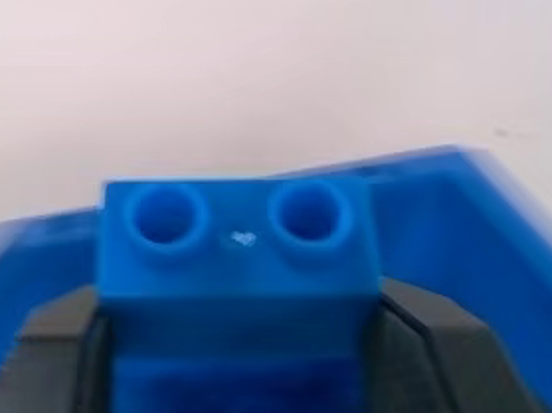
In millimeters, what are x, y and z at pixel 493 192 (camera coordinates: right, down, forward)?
(61, -4, 229)

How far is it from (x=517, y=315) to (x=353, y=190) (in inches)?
5.55

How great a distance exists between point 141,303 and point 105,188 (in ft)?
0.05

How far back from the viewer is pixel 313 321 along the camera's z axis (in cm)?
9.5

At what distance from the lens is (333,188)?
0.09m

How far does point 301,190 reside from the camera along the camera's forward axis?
0.09 meters

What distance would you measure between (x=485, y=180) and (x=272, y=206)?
0.502 ft

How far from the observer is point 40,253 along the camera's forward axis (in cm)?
18.8

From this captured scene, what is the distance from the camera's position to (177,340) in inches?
3.84

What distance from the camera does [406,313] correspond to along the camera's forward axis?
0.280 feet

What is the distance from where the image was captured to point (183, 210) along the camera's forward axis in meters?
0.09

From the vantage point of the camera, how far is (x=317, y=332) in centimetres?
9.8

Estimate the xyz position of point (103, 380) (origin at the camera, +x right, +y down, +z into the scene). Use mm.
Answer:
(-18, 18, 80)

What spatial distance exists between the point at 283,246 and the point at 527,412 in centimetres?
3.2
